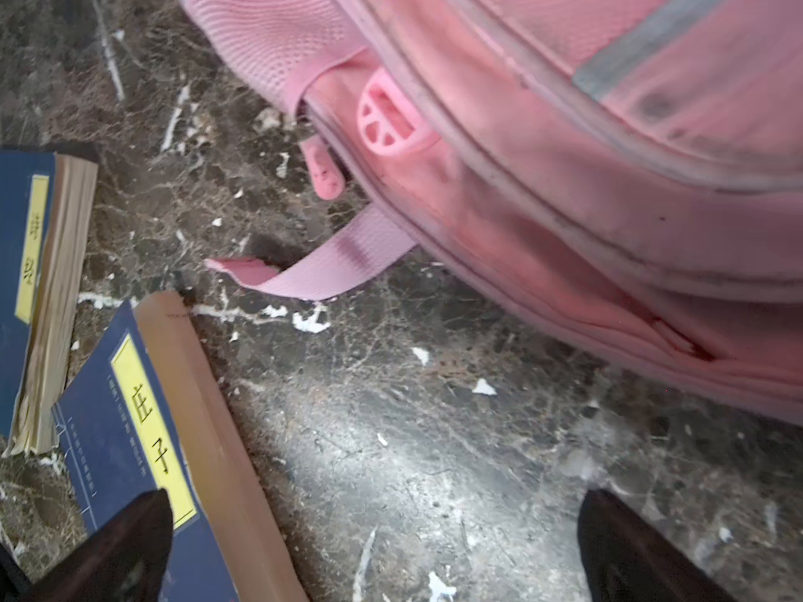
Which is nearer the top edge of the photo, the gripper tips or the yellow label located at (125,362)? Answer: the yellow label located at (125,362)
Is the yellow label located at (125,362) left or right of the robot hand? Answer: left
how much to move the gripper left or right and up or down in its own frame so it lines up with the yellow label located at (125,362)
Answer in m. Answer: left by 0.131 m and down by 0.052 m
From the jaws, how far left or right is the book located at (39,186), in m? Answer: left by 0.219 m
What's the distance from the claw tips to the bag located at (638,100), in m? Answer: roughly 0.112 m
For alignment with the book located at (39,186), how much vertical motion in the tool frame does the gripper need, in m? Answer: up by 0.015 m
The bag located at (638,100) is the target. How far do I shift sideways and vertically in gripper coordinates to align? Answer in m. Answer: right by 0.066 m and up by 0.079 m
